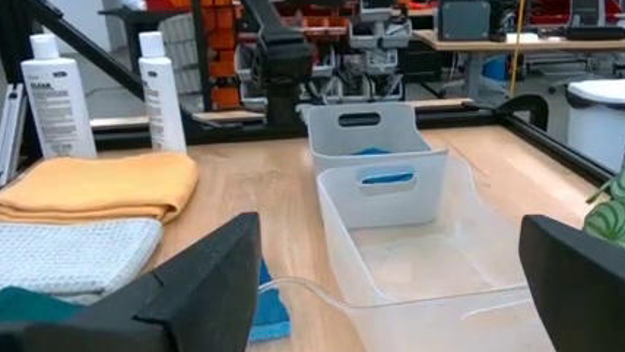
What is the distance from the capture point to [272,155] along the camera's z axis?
0.69 meters

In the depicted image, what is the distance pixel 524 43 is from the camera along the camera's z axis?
7.200 ft

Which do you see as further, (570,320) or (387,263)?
(387,263)

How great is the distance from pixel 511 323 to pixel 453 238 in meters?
0.18

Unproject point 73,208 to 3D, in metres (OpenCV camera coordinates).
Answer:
(-0.243, 0.032, 0.504)

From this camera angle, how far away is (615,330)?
72 mm

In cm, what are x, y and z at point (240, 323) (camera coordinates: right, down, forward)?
(-1.3, 2.7, 9.1)

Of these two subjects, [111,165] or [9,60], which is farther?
[9,60]

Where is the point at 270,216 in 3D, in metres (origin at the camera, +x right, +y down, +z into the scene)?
(-0.044, 0.044, 0.521)

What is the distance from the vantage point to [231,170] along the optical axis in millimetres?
649

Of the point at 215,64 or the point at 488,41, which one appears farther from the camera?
the point at 215,64

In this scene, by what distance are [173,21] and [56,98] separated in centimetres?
251.7

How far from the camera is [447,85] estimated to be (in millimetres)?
4540

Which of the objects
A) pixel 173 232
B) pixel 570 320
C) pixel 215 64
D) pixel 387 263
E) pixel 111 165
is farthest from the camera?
pixel 215 64

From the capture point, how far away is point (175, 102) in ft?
2.04

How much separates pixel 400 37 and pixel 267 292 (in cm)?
212.8

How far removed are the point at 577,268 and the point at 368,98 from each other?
7.931 ft

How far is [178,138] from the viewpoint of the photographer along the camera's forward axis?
63.4cm

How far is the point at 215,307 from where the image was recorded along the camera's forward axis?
78 mm

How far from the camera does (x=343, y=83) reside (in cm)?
252.2

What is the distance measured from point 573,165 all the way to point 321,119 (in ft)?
1.09

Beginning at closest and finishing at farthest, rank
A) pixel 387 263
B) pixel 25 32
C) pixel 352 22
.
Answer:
pixel 387 263, pixel 25 32, pixel 352 22
